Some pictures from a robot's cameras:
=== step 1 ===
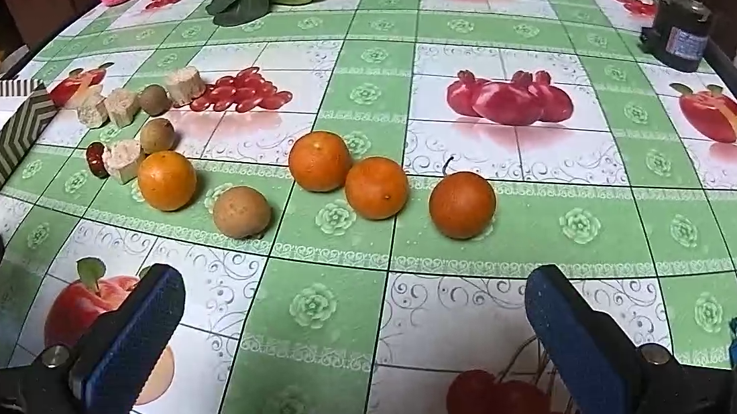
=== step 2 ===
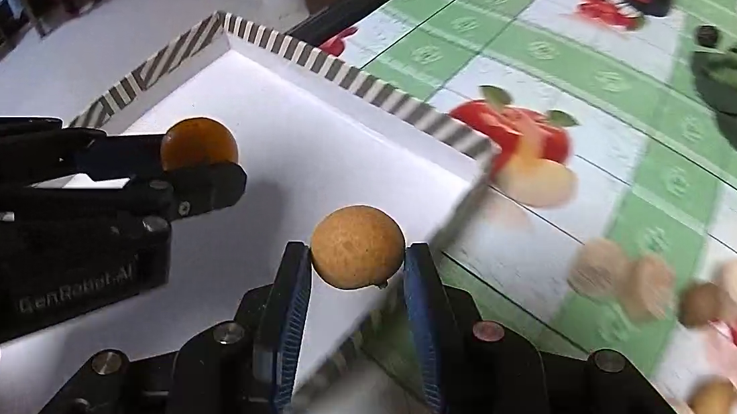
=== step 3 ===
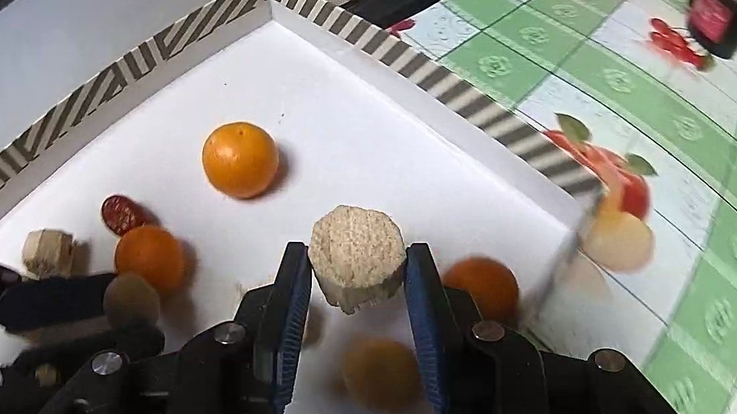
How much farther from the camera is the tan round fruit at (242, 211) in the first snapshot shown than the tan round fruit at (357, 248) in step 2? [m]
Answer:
0.078 m
